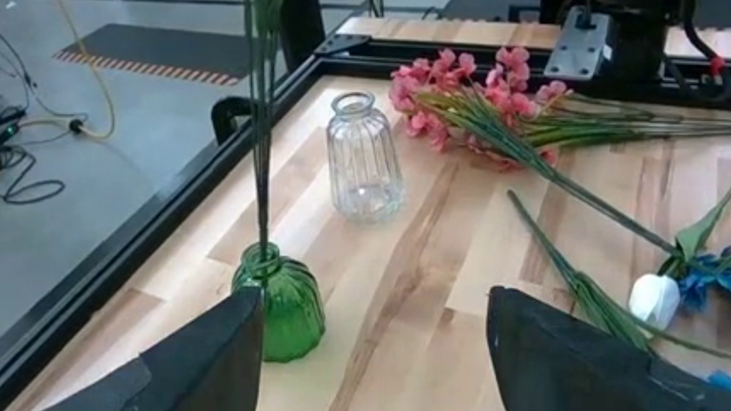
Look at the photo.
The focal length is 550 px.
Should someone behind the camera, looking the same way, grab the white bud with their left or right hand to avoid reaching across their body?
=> right
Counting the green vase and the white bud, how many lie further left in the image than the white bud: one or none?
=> one
